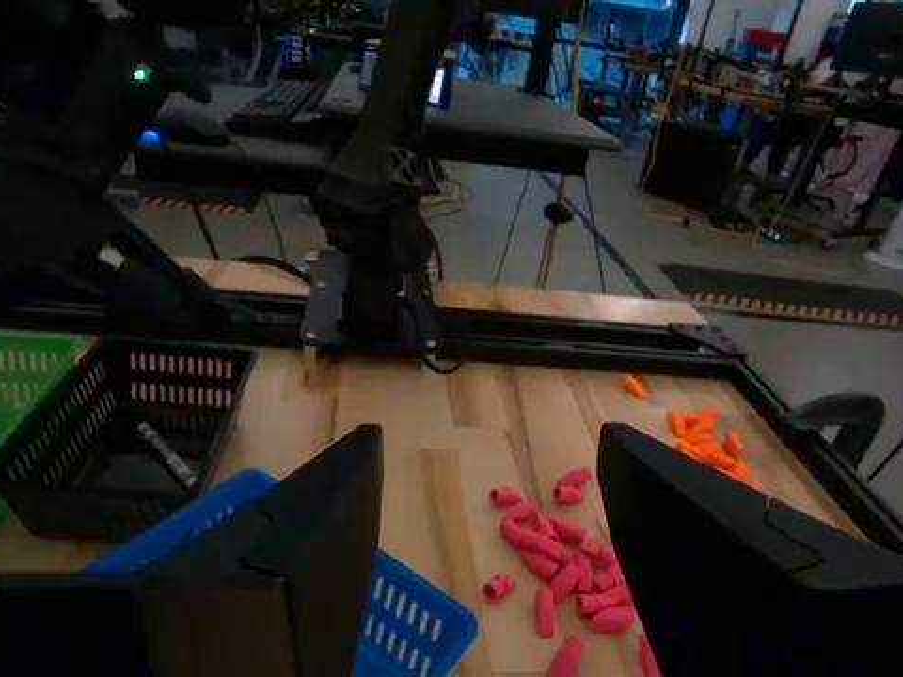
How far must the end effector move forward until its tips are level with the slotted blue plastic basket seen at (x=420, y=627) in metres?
The slotted blue plastic basket seen at (x=420, y=627) is 0.127 meters ahead.

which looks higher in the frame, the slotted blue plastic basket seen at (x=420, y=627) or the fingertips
The fingertips are higher in the frame.

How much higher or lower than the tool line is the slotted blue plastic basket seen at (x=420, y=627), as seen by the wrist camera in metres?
About 0.173 meters down.

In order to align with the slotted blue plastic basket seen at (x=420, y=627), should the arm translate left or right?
Pretty sure it's left.

